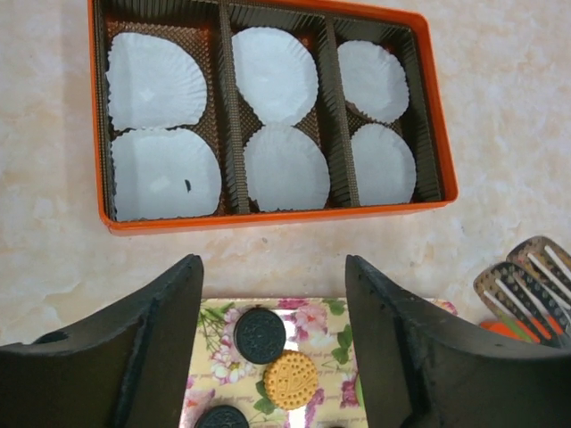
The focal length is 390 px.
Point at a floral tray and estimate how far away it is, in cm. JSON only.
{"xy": [226, 382], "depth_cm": 32.5}
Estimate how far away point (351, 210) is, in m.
0.332
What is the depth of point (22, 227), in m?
0.297
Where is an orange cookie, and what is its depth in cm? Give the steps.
Location: (291, 374)
Opposite edges: (271, 401), (311, 361)
Apparent size = √((311 - 271)² + (401 - 361)²) = 57 px
Real size ≈ 4.7 cm
Depth = focal length · real size / apparent size = 390 · 4.7 / 57 = 32.2 cm
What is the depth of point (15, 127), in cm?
30.6
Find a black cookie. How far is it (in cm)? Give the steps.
Location: (260, 329)
Opposite edges: (260, 308), (260, 364)
Apparent size = 364 - 308 = 56 px
Real size ≈ 4.7 cm
Depth = focal length · real size / apparent size = 390 · 4.7 / 56 = 32.7 cm
